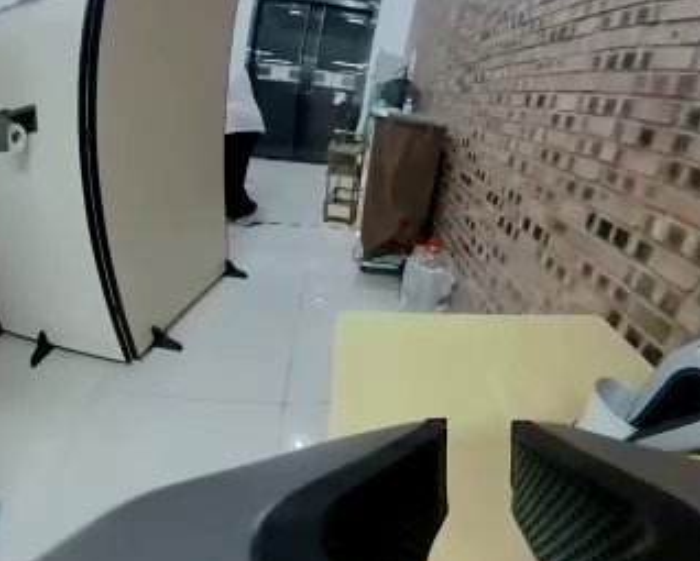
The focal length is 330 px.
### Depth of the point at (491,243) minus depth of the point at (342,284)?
About -3.1 ft

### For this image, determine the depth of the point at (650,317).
About 1.6 ft

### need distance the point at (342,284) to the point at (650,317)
About 6.1 ft

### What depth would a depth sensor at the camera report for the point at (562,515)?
About 0.2 ft

